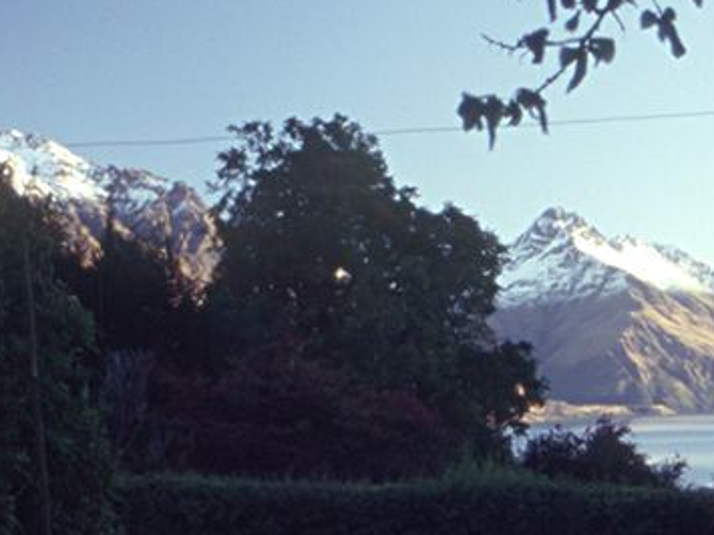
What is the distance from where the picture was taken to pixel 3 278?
185 inches

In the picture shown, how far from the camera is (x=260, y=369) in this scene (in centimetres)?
1792

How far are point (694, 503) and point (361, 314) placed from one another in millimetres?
11567

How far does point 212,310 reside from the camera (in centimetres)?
2086

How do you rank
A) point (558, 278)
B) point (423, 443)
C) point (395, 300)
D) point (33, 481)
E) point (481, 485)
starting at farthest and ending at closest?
point (558, 278), point (395, 300), point (423, 443), point (481, 485), point (33, 481)

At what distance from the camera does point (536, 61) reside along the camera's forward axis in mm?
2028

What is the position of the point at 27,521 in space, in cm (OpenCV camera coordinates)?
(-131, 102, 464)

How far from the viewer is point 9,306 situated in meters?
4.62

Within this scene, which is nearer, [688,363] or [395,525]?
[395,525]

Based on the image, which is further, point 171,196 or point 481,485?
point 171,196

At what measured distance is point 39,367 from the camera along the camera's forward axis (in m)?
4.75

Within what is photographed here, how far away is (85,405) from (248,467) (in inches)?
459

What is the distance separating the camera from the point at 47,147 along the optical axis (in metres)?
3.50

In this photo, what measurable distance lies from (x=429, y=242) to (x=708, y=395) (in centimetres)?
3100

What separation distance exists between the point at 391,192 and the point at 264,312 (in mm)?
4943

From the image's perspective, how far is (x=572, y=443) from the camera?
15195 mm

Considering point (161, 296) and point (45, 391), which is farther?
point (161, 296)

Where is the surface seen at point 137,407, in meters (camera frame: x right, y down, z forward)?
(-2.90, 1.86, 15.36)

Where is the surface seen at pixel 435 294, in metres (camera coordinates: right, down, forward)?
(1.68, 0.57, 24.01)

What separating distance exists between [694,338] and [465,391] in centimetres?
4595

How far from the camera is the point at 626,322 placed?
189 feet

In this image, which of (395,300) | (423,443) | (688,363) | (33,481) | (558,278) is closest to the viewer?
(33,481)

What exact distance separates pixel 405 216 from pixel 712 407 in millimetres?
28744
